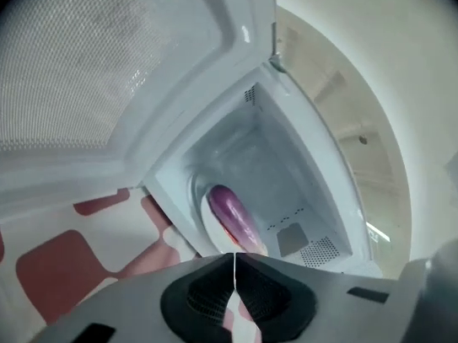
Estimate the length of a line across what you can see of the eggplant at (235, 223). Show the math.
Actual size ≈ 4.9 cm
Endpoints: (227, 230), (249, 213)
Apparent size = sqrt((249 - 227)^2 + (230 - 213)^2) = 28 px
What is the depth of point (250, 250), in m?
0.222
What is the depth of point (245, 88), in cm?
11.9
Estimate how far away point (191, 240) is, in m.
0.186
